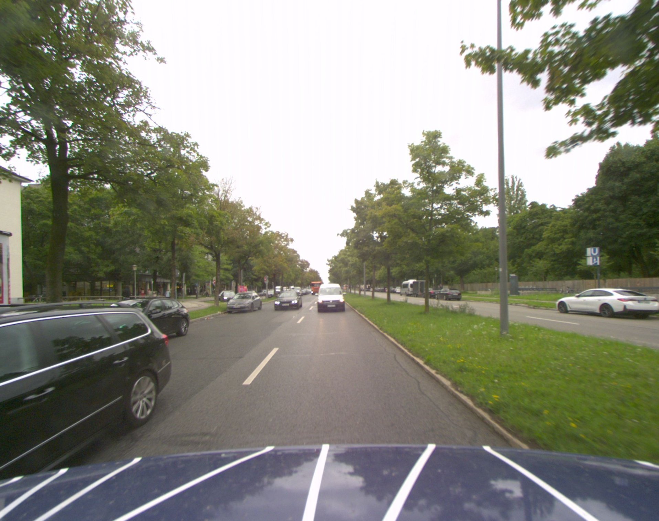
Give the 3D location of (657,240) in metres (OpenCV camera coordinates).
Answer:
(37.17, -2.17, 36.30)

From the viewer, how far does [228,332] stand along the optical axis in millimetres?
12421

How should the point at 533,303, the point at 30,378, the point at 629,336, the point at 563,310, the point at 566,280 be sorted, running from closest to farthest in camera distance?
1. the point at 30,378
2. the point at 629,336
3. the point at 563,310
4. the point at 533,303
5. the point at 566,280

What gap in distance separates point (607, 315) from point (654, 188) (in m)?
33.5

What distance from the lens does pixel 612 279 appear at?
37.5m

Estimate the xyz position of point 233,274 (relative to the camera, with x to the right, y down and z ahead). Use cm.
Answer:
(-2427, 358, 7834)

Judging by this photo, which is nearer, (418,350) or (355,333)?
(418,350)

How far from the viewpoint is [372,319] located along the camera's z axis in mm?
13254

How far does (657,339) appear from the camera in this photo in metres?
9.06

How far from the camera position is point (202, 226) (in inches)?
645

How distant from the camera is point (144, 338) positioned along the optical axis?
400 centimetres

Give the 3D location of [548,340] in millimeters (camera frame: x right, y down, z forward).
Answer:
(5564, 2050, 7867)

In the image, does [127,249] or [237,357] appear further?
[127,249]

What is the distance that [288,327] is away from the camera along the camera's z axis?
13064mm

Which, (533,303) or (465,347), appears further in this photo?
(533,303)

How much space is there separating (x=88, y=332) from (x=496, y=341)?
7.38 meters

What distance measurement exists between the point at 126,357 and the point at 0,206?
3819cm

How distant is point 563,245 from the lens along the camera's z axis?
4792cm

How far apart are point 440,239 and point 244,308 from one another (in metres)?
14.5

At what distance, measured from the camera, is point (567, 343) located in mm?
7470

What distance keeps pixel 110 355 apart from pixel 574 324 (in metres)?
15.8

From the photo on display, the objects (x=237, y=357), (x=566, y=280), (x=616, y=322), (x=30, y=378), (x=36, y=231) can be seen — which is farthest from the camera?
(x=566, y=280)

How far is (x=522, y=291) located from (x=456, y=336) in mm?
30502
